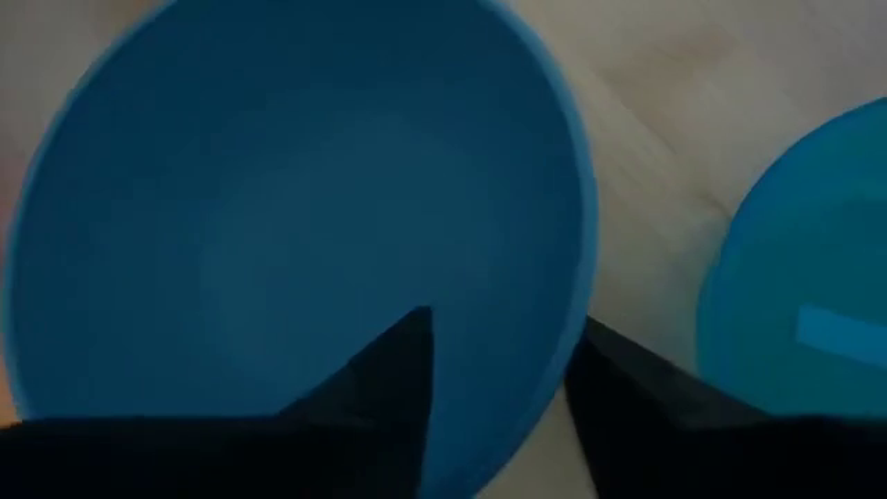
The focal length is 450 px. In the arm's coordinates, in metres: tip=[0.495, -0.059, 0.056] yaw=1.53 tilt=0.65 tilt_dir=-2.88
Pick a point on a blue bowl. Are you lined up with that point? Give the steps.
Blue bowl: pixel (290, 237)
Where the gripper would land if lowered straight down: (498, 334)
Error right in the picture: about -0.076 m
Error up in the picture: about 0.036 m
Picture right, in the arm's axes = (cos(yaw), sin(yaw)) = (cos(1.53), sin(1.53)) = (0.041, 0.999)
Picture up, in the arm's axes = (-sin(yaw), cos(yaw)) = (-0.999, 0.041)
Move = error right * picture right + error up * picture up = -0.076 * (0.041, 0.999) + 0.036 * (-0.999, 0.041) = (-0.039, -0.074) m
New position = tip + move = (0.495, -0.059) + (-0.039, -0.074) = (0.456, -0.133) m
Distance to move = sqrt((-0.039)^2 + (-0.074)^2) = 0.084 m
Lined up (within 0.02 m)? 0.084 >= 0.02, so no
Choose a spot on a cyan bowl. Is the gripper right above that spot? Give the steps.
Cyan bowl: pixel (803, 290)
Where the gripper would land if lowered straight down: (498, 334)
Error right in the picture: about 0.093 m
Error up in the picture: about 0.014 m
Picture right, in the arm's axes = (cos(yaw), sin(yaw)) = (cos(1.53), sin(1.53)) = (0.041, 0.999)
Picture up, in the arm's axes = (-sin(yaw), cos(yaw)) = (-0.999, 0.041)
Move = error right * picture right + error up * picture up = 0.093 * (0.041, 0.999) + 0.014 * (-0.999, 0.041) = (-0.010, 0.093) m
New position = tip + move = (0.495, -0.059) + (-0.010, 0.093) = (0.485, 0.034) m
Distance to move = sqrt((-0.010)^2 + 0.093^2) = 0.094 m
Lined up (within 0.02 m)? 0.094 >= 0.02, so no
